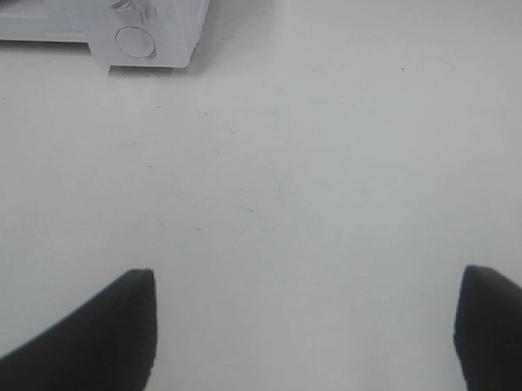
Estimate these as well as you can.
Distance from the jaw tips to the round button located at column 134, row 41 along the approach axis? Answer in a sentence.
=> The forward distance from the fingertips along the tool axis to the round button located at column 134, row 41 is 41.0cm.
Do we move right or left to line up with the round button located at column 134, row 41? Answer in a sentence.
=> Measured against the claw, the round button located at column 134, row 41 lies left.
How big a vertical shift, in the tool frame, aims the gripper at the round button located at column 134, row 41? Answer in a sentence.
=> In the gripper's own frame, the round button located at column 134, row 41's up/down displacement from the approach line is 0.9cm up.
